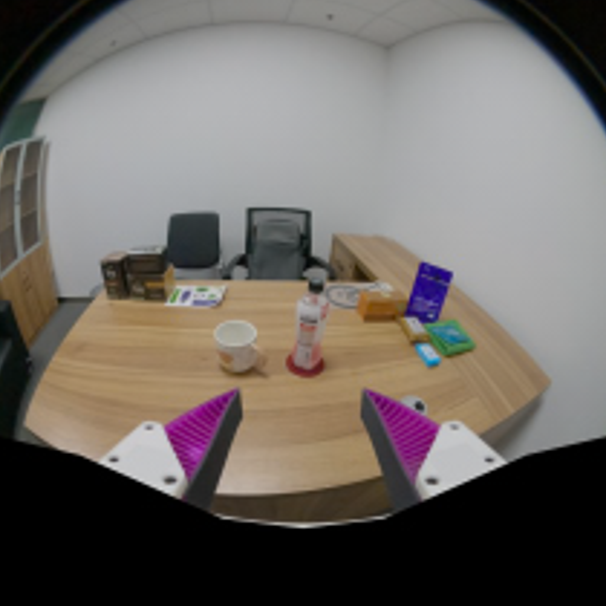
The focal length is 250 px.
> depth of the spot at pixel (474, 284)
In cm, please. No need to be exact. Don't use digits.
One hundred three centimetres.
> How far is the spot at pixel (249, 151) beyond the spot at pixel (466, 330) as seen from the camera, in cm? No need to be exact. Don't use digits.
Eighty-one centimetres.
> Distance from the spot at pixel (350, 240) to the spot at pixel (134, 186), in cm? No need to be exact. Don't use digits.
One hundred seventy centimetres.
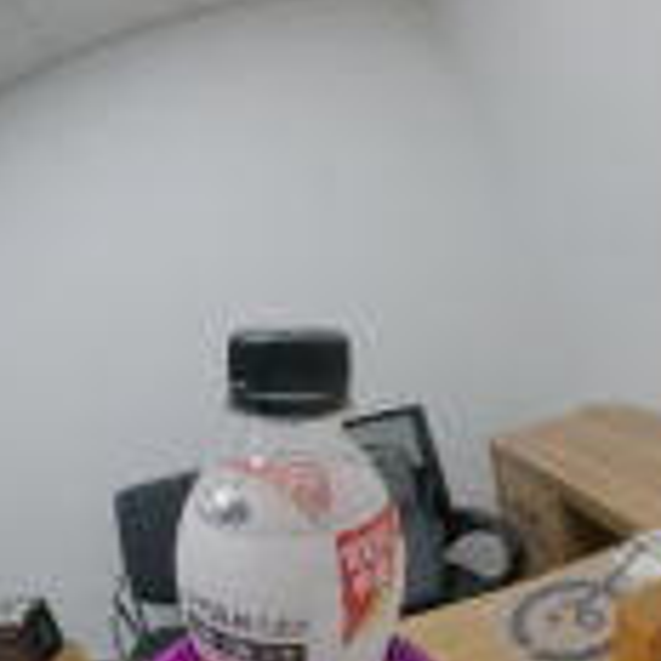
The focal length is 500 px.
> depth of the spot at pixel (413, 418)
In cm, please. No need to be exact. Don't use digits.
One hundred thirty-six centimetres.
> How far is the spot at pixel (304, 145) beyond the spot at pixel (8, 641) as seen from the camera, in cm? No need to be exact. Don't use digits.
One hundred thirty-three centimetres.
> Distance from the spot at pixel (185, 384) to the spot at pixel (8, 641), in cm? No need to be exact. Don't use digits.
One hundred twenty-six centimetres.
